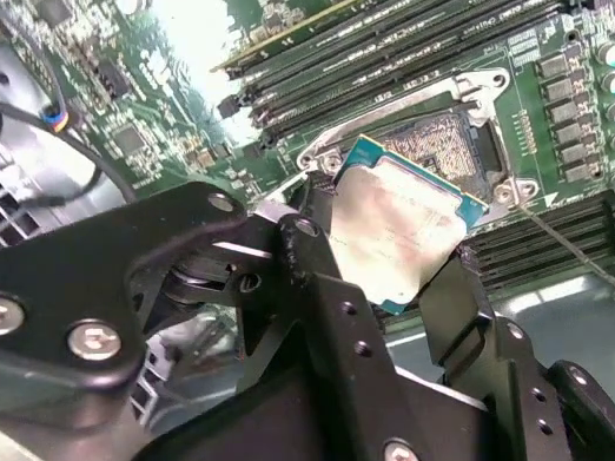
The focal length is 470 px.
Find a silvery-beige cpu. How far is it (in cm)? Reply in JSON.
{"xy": [395, 231], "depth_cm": 14.3}
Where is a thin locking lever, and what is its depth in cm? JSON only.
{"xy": [569, 248], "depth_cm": 24.4}
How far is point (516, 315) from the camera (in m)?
0.260
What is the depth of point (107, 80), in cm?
20.9
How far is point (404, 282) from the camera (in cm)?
15.4
